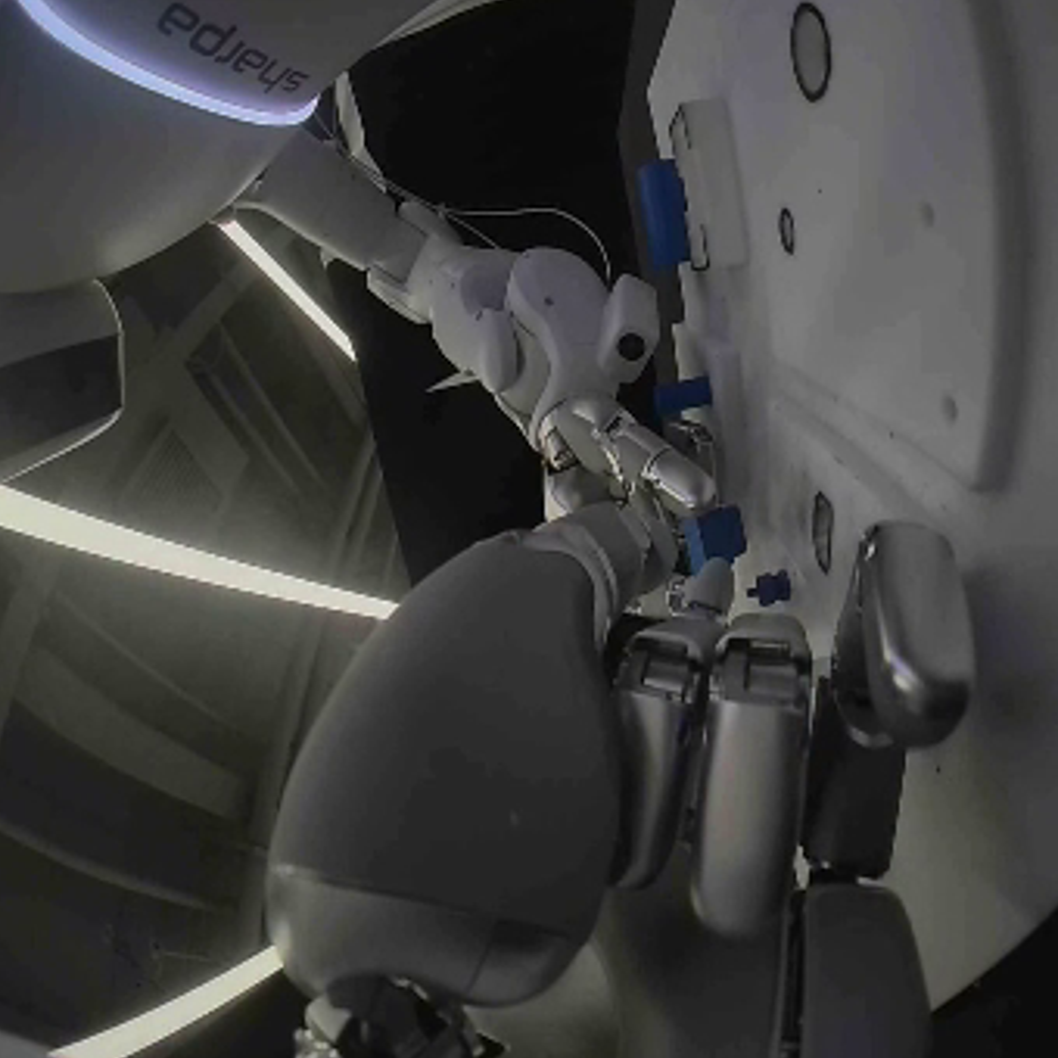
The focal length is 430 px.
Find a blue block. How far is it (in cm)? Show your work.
Position in the image: (661, 194)
Opposite edges: (657, 163), (670, 268)
Span in the image = √((670 - 657)² + (268 - 163)²) = 106 px
Physical span ≈ 5.4 cm
Distance from the camera = focal length × physical span / span in the image = 430 × 5.4 / 106 = 21.9 cm
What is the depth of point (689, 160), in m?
0.159
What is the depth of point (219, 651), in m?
1.873
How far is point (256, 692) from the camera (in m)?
2.104
